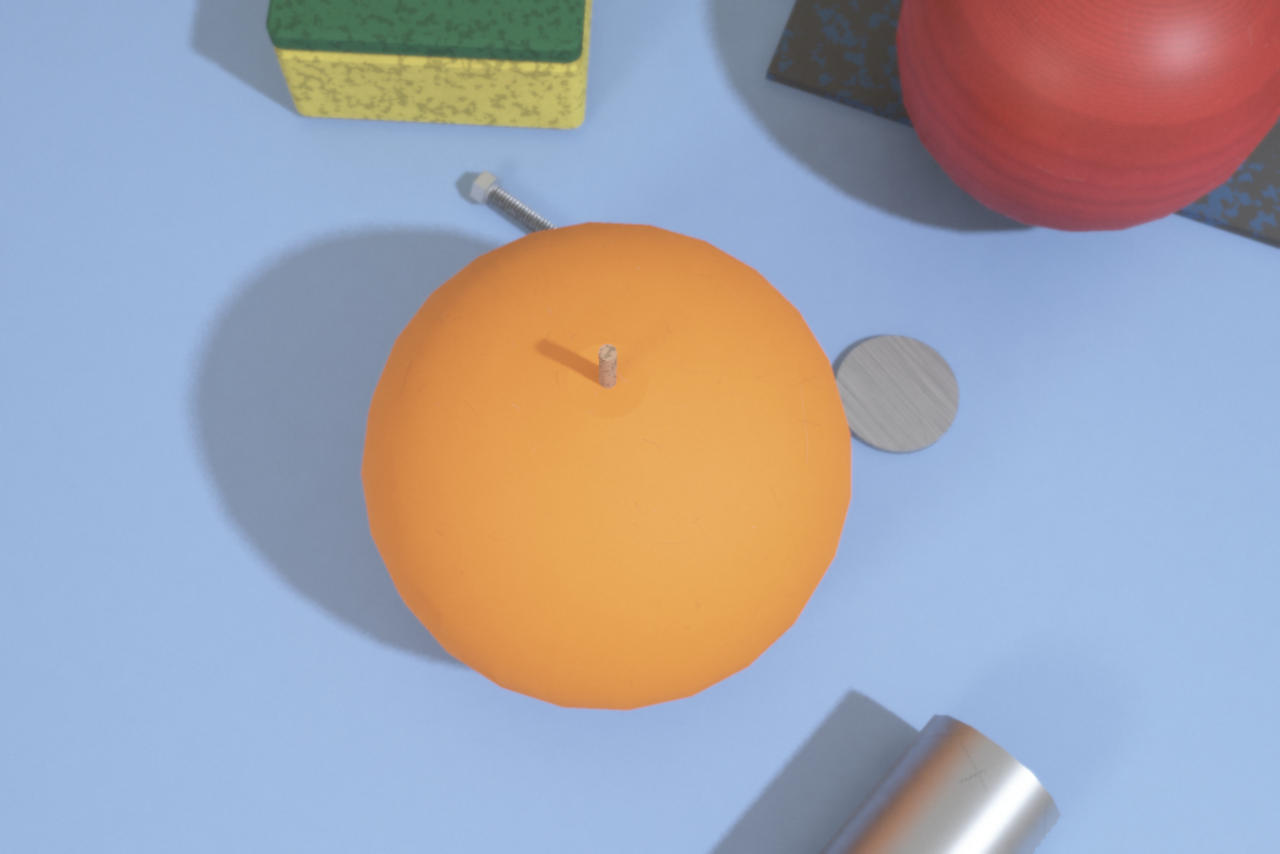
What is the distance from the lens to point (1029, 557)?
0.27 meters

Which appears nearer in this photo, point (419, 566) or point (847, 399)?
point (419, 566)

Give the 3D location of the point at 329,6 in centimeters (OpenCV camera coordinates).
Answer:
(-6.1, -8.2, 27.4)

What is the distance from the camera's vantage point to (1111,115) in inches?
9.39

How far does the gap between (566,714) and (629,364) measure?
8.5cm

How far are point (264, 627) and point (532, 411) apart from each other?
92mm

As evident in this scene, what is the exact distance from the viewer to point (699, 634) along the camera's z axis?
0.21 meters

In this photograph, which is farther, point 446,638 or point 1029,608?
point 1029,608

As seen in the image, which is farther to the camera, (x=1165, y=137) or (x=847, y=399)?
(x=847, y=399)

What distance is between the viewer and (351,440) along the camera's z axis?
27.6cm

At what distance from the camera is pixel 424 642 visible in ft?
0.86

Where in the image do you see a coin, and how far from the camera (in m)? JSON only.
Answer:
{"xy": [897, 394], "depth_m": 0.279}

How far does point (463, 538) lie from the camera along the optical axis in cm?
20.3

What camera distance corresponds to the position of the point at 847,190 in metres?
0.30

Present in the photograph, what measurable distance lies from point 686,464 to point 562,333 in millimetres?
27

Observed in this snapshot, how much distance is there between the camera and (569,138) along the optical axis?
0.30 metres

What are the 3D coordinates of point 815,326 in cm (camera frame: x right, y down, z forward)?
(3.6, -2.1, 28.6)

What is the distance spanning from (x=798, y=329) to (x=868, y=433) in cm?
6.2
